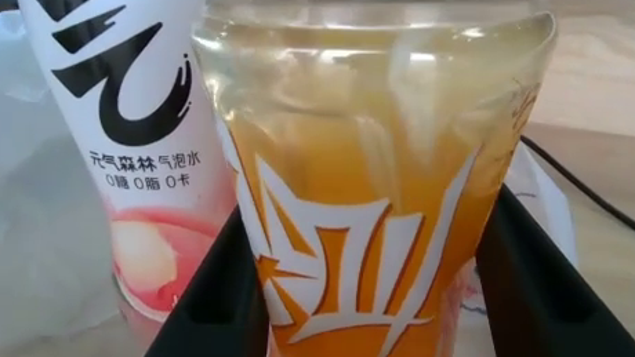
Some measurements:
Operator: Quick one: depth of the orange bottle at column 372, row 164? Answer in inches.
Robot: 2.8 inches
Operator: Estimate the extra distance from the camera to the surface at column 60, row 10 compared with the surface at column 210, row 298. Answer in inches.
Robot: 1.3 inches
Operator: distance camera the pink bottle at column 129, row 121
Answer in inches.
Robot: 5.2 inches
Operator: Depth estimate for the surface at column 93, row 120, please. Answer in inches.
Robot: 5.3 inches
Operator: What's the length of the vector from the orange bottle at column 372, row 164 to the pink bottle at column 129, row 121? Answer in inches.
Robot: 3.4 inches
Operator: So how far away from us is the surface at column 133, row 88 in this picture? Answer in inches.
Robot: 5.0 inches
Operator: From where this photo was taken, how far away is the surface at column 588, row 320? Answer in inches.
Robot: 2.9 inches
Operator: Please determine whether the surface at column 238, row 312 is closer to the camera than the surface at column 55, row 303. True or false?
Robot: true
